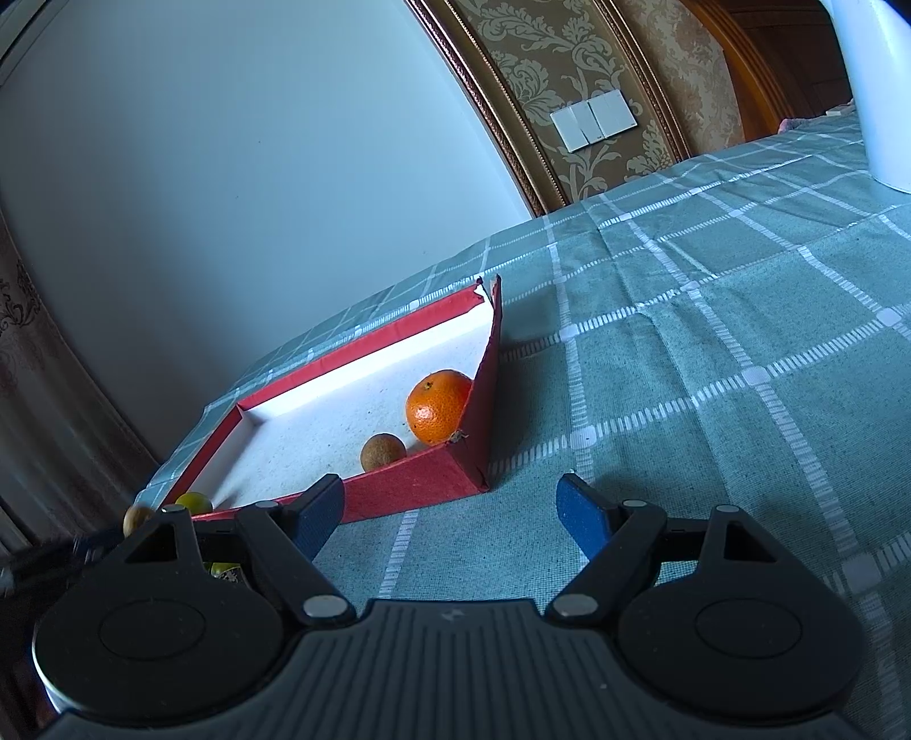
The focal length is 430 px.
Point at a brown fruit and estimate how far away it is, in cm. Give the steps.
Position in the image: (381, 451)
Edge pixels: (360, 458), (401, 441)
Span in the image = sqrt((401 - 360)^2 + (458 - 441)^2) = 44 px
Actual span ≈ 2.6 cm
Depth = focal length * actual span / span in the image = 430 * 2.6 / 44 = 25.4 cm
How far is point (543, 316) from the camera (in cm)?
31.7
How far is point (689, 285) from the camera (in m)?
0.246
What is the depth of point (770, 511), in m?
0.110
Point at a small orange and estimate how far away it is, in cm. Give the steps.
Position in the image: (434, 404)
Edge pixels: (422, 442), (446, 369)
Span in the image = sqrt((446 - 422)^2 + (442 - 369)^2) = 77 px
Actual span ≈ 4.2 cm
Depth = focal length * actual span / span in the image = 430 * 4.2 / 77 = 23.5 cm
